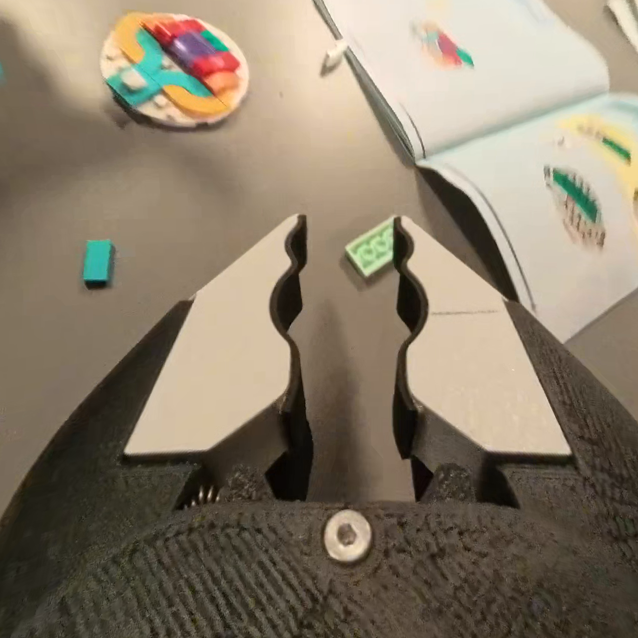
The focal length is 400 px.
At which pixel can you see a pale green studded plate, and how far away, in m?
(370,252), 0.181 m

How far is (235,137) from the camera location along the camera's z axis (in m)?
0.182

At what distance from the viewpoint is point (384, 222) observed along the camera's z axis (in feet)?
0.602

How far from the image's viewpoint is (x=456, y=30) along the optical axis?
0.222 m

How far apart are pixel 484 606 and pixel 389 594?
0.034 ft

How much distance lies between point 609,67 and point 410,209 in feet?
0.716

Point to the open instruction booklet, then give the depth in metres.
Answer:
(521, 130), 0.208 metres

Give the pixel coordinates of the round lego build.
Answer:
[175,70]

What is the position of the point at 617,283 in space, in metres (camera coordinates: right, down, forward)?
(0.161, -0.021, 0.203)

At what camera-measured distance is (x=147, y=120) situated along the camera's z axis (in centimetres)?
17.5

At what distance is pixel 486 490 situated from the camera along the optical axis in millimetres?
69

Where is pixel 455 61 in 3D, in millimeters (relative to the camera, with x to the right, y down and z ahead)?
(82, -155, 213)

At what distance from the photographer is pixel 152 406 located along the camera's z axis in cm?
7.7

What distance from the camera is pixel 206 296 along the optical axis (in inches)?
3.90

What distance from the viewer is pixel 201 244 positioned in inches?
6.67
